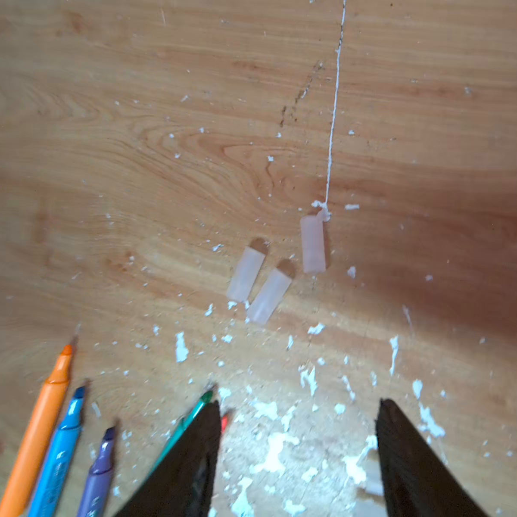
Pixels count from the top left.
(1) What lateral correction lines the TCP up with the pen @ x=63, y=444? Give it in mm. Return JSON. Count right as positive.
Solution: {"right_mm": -170}
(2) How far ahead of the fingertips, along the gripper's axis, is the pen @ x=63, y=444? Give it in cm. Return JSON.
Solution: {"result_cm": 6.9}
